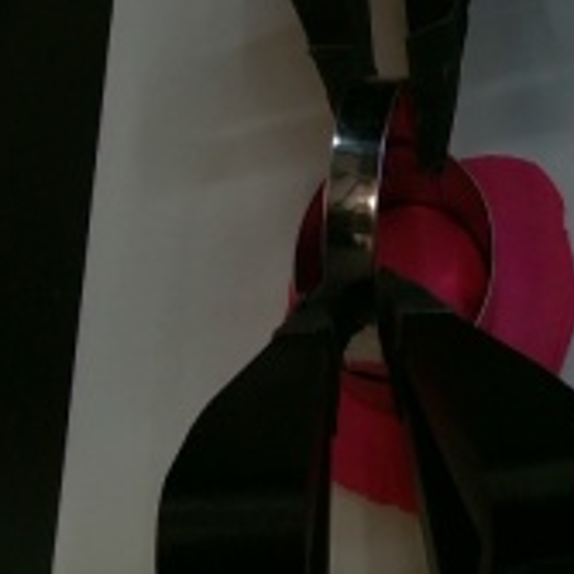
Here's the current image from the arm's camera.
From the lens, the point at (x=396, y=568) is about 6 inches away.
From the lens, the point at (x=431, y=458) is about 4 inches away.
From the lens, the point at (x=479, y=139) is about 6 inches away.
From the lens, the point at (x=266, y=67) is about 7 inches away.
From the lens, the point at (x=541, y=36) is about 6 inches away.
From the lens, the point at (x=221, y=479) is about 3 inches away.
